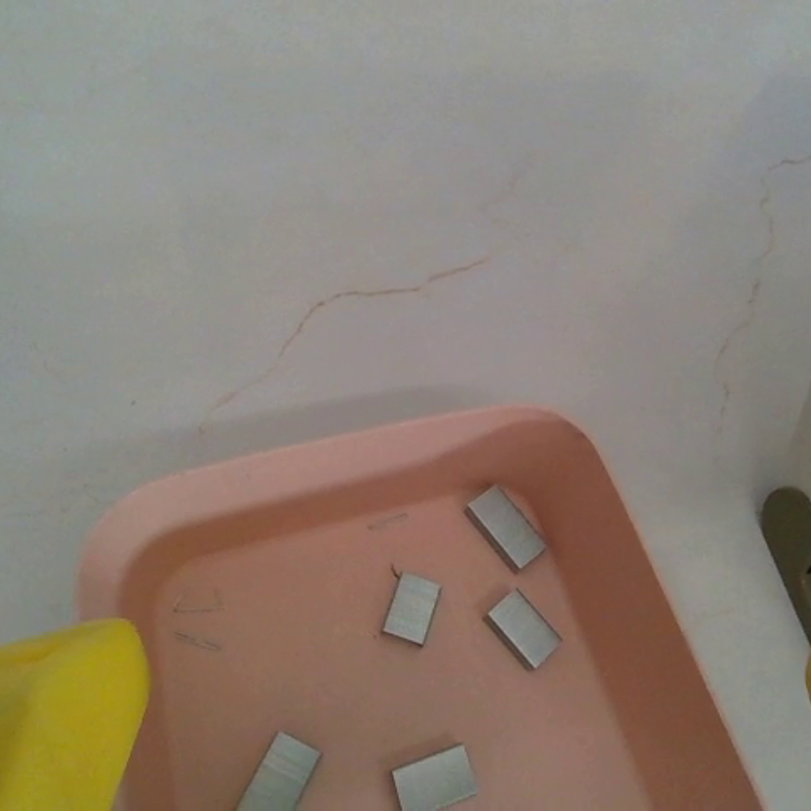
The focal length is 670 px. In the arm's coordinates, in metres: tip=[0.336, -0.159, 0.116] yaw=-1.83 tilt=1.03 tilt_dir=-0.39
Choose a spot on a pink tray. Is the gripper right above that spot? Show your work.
Pink tray: at (433, 436)
Spot straight below the gripper: (397, 731)
Offset right in the image ≈ 0.002 m
Offset up in the image ≈ 0.070 m
Image right, in the arm's axes = (cos(yaw), sin(yaw)) = (cos(-1.83), sin(-1.83)) = (-0.256, -0.967)
Image up, in the arm's axes = (-sin(yaw), cos(yaw)) = (0.967, -0.256)
Move = offset right × image right + offset up × image up = 0.002 × (-0.256, -0.967) + 0.070 × (0.967, -0.256) = (0.067, -0.020) m
New position = tip + move = (0.336, -0.159) + (0.067, -0.020) = (0.403, -0.179) m
Length of the move = √(0.067² + (-0.020)²) = 0.070 m
Lined up (within 0.02 m)? 0.070 ≥ 0.02, so no
